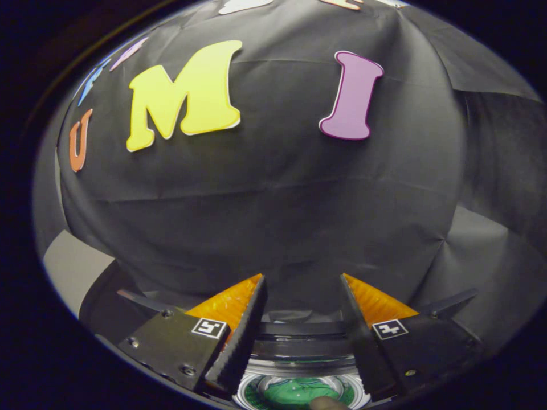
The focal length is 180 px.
[request] Checking: how far is the booth wall located at x=290, y=204 from the small square black-and-white marker located at x=208, y=327? Round it. Don't use digits.
[reply] forty-four centimetres
[request] What's the range from the camera to the small square black-and-white marker located at x=208, y=327? Round it. Don't use digits.
[reply] seven centimetres
[request] Distance of the spot at x=182, y=115 from the lens? Round it. Don't use digits.
[reply] thirty-six centimetres
[request] Of the two, the spot at x=191, y=228 and the spot at x=337, y=180, which one is farther back?
[reply] the spot at x=191, y=228
[request] How far is the spot at x=191, y=228 located from the spot at x=337, y=180? Round it. Don't use digits.
[reply] forty-six centimetres
[request] which one closer to camera, the spot at x=365, y=117 or the spot at x=404, y=285?
[reply] the spot at x=365, y=117
[request] how about the booth wall located at x=290, y=204, is it farther than 70 centimetres from the camera
[reply] no
